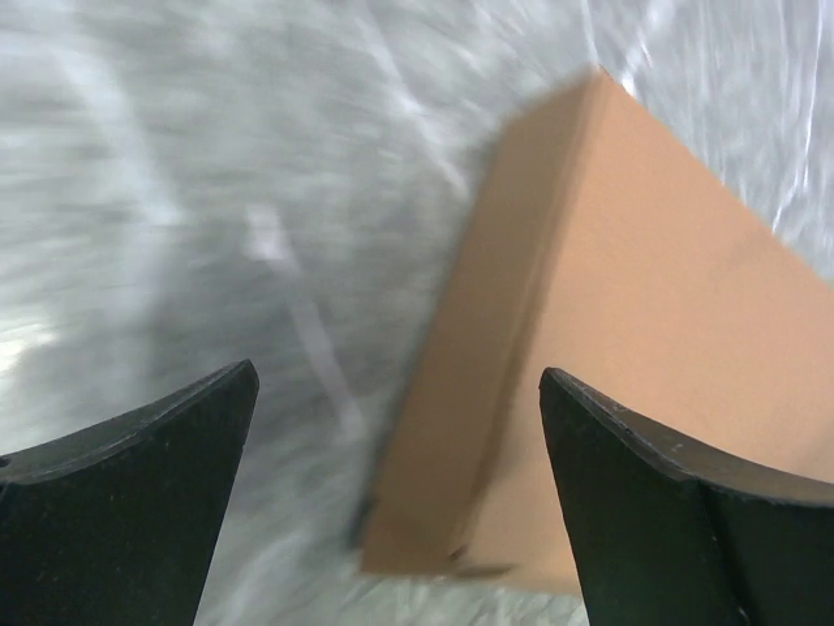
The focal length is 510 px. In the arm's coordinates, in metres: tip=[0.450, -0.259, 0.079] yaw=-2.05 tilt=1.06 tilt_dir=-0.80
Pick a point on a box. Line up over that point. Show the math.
Box: pixel (639, 326)
Spot straight below the gripper: (324, 372)
Error right in the picture ~ 0.094 m
Error up in the picture ~ 0.018 m
Picture right, in the arm's axes = (cos(yaw), sin(yaw)) = (cos(-2.05), sin(-2.05)) = (-0.461, -0.887)
Picture up, in the arm's axes = (-sin(yaw), cos(yaw)) = (0.887, -0.461)
Move = error right * picture right + error up * picture up = 0.094 * (-0.461, -0.887) + 0.018 * (0.887, -0.461) = (-0.027, -0.092) m
Target = tip + move = (0.450, -0.259) + (-0.027, -0.092) = (0.423, -0.351) m
Length of the move = sqrt((-0.027)**2 + (-0.092)**2) = 0.096 m
Lined up already (within 0.02 m)? 0.096 >= 0.02, so no
